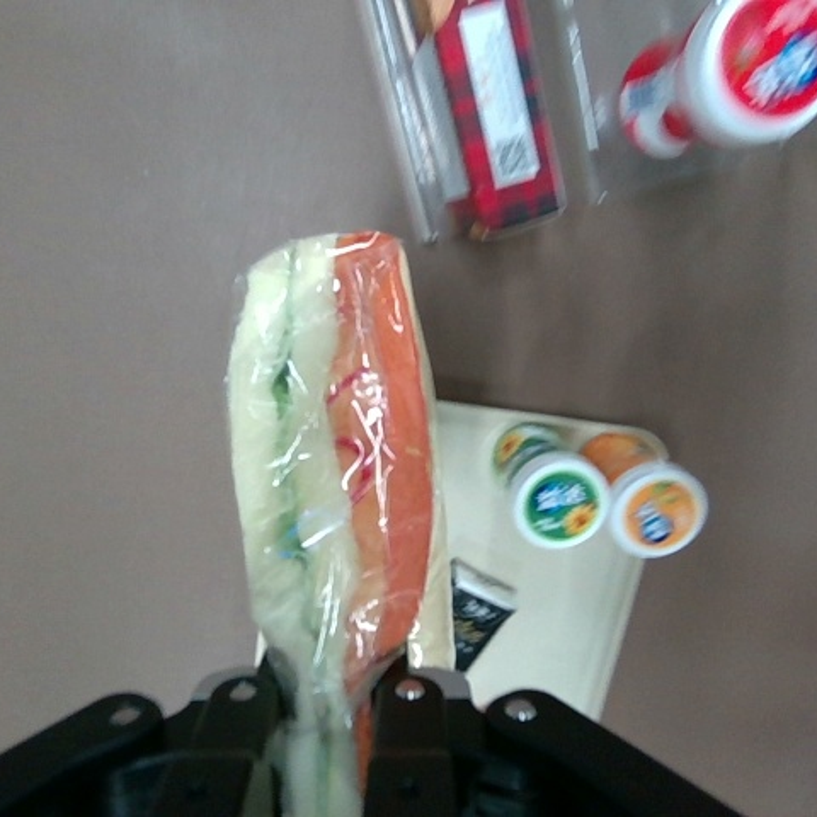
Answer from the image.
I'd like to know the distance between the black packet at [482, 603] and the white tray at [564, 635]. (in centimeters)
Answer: 8.8 centimeters
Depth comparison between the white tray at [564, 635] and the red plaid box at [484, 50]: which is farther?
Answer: the white tray
